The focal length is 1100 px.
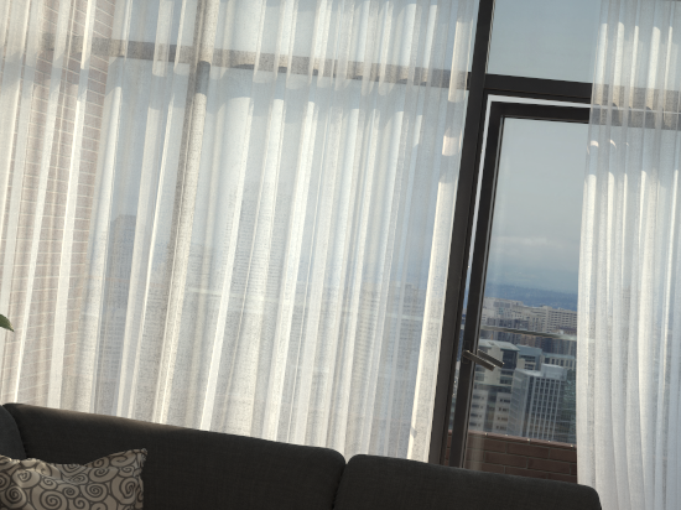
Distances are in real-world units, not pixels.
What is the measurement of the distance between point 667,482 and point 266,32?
2.30 meters

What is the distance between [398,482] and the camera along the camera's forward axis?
2720 millimetres

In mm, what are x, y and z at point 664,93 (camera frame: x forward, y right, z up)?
(4204, 1250, 624)

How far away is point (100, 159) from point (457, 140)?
1.48m

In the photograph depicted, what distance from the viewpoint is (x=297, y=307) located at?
4363 mm

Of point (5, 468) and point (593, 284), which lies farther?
point (593, 284)

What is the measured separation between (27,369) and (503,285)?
2.00m

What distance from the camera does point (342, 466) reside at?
2.81m

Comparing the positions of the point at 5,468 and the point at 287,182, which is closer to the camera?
the point at 5,468

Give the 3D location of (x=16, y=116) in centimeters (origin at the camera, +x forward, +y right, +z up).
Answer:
(463, -135, 58)

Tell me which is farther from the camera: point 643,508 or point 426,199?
point 426,199

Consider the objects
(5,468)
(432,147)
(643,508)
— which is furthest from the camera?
(432,147)

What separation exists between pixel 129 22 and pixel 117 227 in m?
0.83

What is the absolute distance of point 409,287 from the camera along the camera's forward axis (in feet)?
13.9

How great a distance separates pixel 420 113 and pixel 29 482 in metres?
2.38

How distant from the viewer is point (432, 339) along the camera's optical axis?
423 cm

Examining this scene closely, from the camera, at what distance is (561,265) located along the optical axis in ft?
15.0

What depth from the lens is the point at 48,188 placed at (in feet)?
14.8

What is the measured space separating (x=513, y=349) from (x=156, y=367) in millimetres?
1488

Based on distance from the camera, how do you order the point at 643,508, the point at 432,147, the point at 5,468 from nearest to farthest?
the point at 5,468, the point at 643,508, the point at 432,147

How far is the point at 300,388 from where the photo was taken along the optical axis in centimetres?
434

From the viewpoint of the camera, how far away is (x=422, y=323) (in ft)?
14.0

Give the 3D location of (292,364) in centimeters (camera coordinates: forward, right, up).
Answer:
(437, -19, -44)
